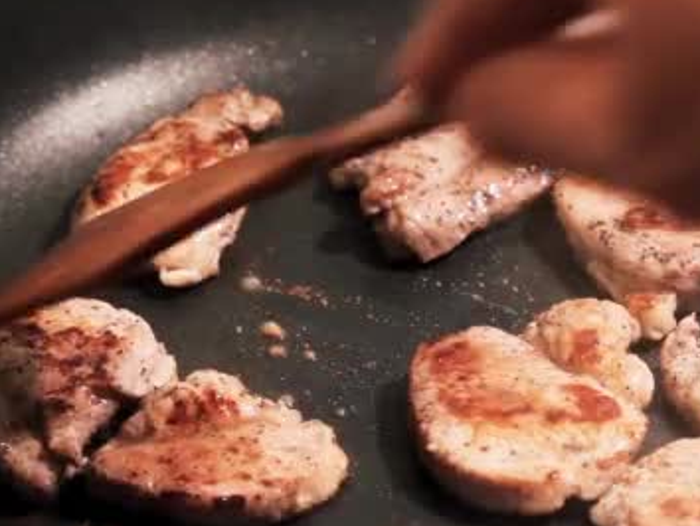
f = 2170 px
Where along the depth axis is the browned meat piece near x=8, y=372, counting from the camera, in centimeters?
71.8
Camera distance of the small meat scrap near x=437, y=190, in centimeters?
78.9
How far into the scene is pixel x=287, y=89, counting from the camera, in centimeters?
87.4
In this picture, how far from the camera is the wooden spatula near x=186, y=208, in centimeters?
64.2
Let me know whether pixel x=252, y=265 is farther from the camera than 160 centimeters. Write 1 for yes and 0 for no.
0
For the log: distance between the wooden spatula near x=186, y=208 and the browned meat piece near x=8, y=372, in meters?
0.114
